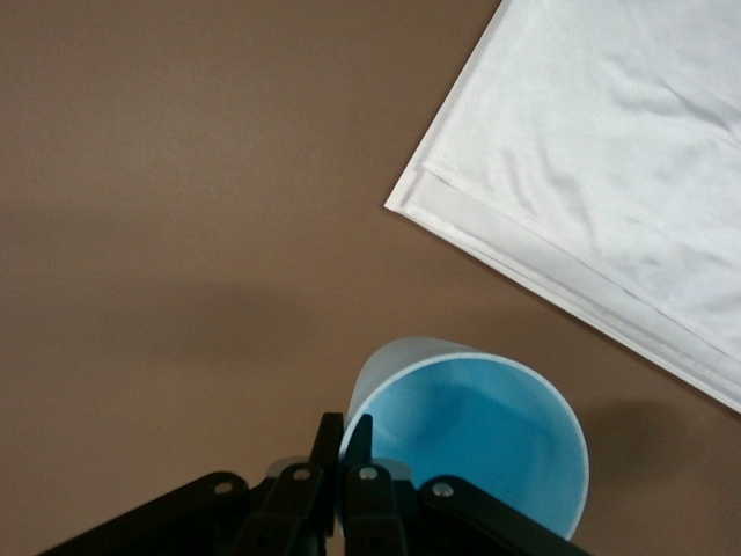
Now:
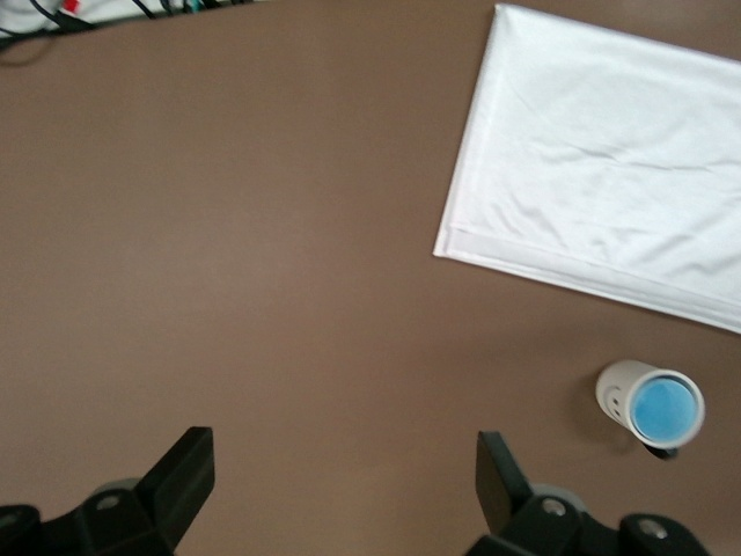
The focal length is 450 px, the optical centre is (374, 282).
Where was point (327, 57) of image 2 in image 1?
out of view
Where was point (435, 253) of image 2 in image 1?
[388, 203]
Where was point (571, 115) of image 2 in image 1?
[688, 30]
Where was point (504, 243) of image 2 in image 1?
[502, 220]
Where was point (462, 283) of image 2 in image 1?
[417, 264]
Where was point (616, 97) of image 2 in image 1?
out of view
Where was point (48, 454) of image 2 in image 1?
out of view
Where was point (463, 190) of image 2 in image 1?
[464, 111]
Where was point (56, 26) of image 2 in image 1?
out of view
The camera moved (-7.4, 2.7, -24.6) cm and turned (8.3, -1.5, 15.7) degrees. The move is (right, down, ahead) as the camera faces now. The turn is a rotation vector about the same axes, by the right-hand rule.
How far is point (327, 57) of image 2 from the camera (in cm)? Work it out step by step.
In image 1: out of view, so can't triangulate
Depth: about 61.2 cm
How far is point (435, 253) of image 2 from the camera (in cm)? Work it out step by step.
In image 1: (388, 203)
Lens distortion: small
Without the rotation = (388, 203) rotated by (-8.3, 1.5, -15.7) degrees = (387, 266)
Disparity in x = 387 - 435 = -48 px
Pixels from centre = 387 - 374 = 13 px
Depth = (focal length * move right - pixels from centre * move ahead) / disparity = (450 * (-7.4) - 13 * (-24.6)) / (-48) = (-3330 - (-319.8)) / (-48) = -3010.2 / (-48) = 62.7 cm
